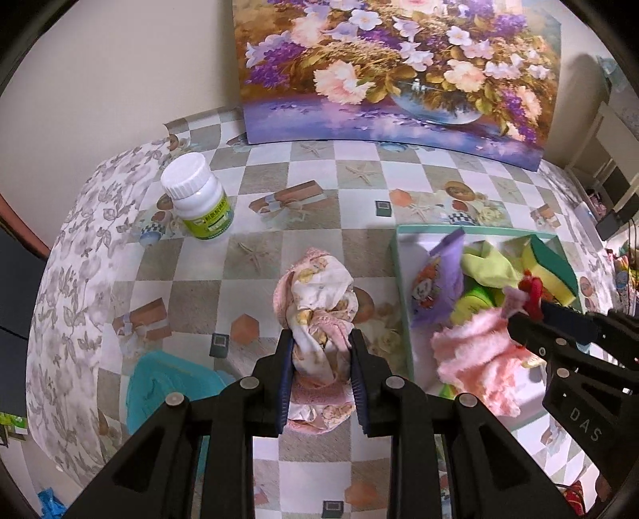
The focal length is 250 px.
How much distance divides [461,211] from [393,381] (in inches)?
11.68

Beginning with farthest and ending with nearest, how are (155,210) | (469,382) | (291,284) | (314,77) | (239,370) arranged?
(155,210), (314,77), (239,370), (469,382), (291,284)

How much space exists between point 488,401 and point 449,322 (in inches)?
3.49

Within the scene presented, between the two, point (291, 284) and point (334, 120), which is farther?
point (334, 120)

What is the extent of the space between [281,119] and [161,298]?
1.005ft

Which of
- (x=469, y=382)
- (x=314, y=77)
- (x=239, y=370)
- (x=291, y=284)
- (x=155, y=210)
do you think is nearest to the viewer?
(x=291, y=284)

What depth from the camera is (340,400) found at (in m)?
0.102

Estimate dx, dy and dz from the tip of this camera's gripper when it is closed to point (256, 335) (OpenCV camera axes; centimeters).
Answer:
(-6.0, 2.5, 9.9)

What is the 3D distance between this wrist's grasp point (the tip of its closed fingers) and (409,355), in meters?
0.109

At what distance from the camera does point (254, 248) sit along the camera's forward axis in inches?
10.64

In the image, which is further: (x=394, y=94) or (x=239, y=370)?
(x=394, y=94)

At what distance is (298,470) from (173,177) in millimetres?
296

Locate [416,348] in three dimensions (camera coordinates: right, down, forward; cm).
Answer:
(9.5, 7.1, 21.6)

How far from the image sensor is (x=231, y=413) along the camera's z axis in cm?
6.0

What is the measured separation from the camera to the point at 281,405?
71 millimetres

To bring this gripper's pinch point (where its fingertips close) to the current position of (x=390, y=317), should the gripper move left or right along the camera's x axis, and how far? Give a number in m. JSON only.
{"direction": "right", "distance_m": 0.072}

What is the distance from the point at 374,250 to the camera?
0.869 ft

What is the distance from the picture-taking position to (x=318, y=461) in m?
0.176

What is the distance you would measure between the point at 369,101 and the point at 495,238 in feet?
0.872

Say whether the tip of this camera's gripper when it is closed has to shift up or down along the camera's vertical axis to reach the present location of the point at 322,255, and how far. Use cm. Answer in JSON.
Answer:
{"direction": "up", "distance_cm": 4.4}

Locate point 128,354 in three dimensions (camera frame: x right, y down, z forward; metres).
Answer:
(-0.227, 0.096, 0.216)

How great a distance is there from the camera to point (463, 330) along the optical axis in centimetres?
18.6

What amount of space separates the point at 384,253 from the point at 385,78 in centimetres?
26.7

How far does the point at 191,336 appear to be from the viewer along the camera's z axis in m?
0.228

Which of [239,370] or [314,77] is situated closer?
[239,370]

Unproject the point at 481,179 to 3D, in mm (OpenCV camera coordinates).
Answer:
(267, -156, 315)

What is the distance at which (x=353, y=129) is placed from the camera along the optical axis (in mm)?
333
